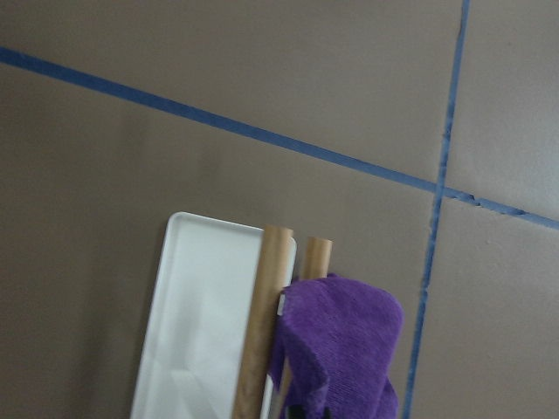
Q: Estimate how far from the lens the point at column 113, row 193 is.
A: about 299 millimeters
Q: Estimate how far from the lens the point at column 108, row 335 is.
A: about 300 millimeters
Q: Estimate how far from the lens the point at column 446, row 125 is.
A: about 431 millimeters
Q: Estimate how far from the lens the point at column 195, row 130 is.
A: about 322 millimeters
